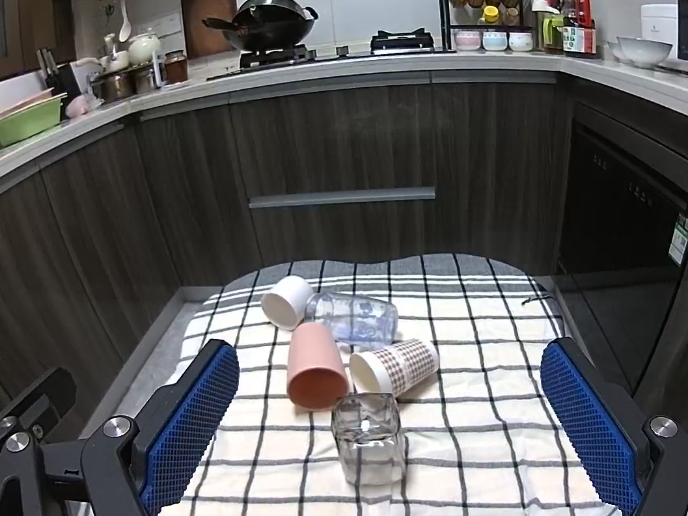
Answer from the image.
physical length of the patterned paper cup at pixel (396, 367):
10.7 centimetres
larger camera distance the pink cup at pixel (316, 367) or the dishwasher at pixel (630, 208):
The dishwasher
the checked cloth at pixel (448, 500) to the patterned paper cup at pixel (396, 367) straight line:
16.4 centimetres
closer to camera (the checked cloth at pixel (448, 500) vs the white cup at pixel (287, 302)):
The checked cloth
